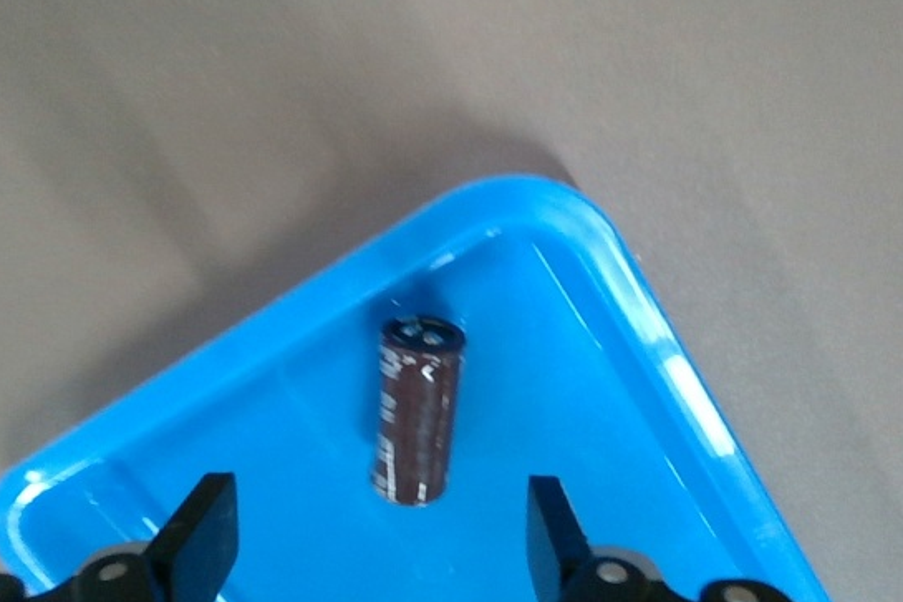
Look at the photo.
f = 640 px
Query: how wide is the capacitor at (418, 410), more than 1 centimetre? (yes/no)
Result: Yes.
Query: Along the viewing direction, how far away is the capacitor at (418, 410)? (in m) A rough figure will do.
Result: 0.21
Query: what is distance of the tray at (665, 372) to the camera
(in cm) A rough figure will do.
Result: 20
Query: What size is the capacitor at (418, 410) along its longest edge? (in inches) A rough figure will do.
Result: 3
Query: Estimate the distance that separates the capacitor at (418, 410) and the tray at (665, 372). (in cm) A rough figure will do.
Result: 8
